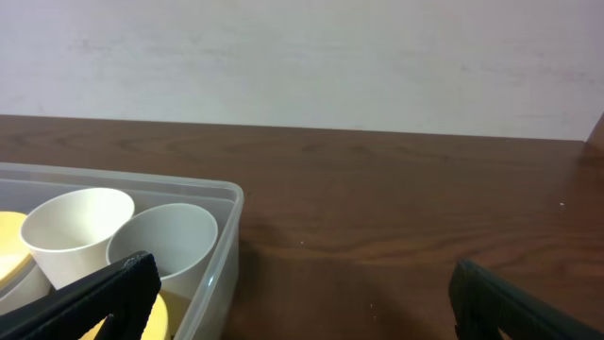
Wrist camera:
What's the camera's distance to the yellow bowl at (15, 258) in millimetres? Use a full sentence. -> In camera coordinates, the yellow bowl at (15, 258) has a depth of 227 mm.
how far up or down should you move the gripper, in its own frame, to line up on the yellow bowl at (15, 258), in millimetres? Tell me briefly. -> It's 84 mm down.
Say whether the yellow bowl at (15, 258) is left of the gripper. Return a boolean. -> True
